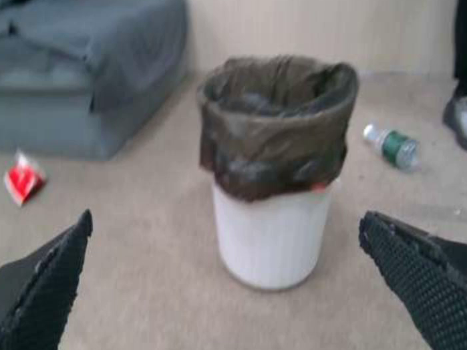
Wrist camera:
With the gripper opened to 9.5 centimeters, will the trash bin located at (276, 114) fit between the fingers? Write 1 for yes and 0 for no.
0
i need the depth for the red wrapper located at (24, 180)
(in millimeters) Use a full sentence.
The red wrapper located at (24, 180) lies at roughly 914 millimeters from the camera.
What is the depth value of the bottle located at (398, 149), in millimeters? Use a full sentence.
The camera sees the bottle located at (398, 149) at a depth of 852 millimeters.
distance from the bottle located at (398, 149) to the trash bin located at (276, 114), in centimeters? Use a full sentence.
The 3D distance between the bottle located at (398, 149) and the trash bin located at (276, 114) comes to 58.2 centimeters.
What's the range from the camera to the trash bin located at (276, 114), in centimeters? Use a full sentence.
In this image, the depth of the trash bin located at (276, 114) is roughly 44.9 centimeters.
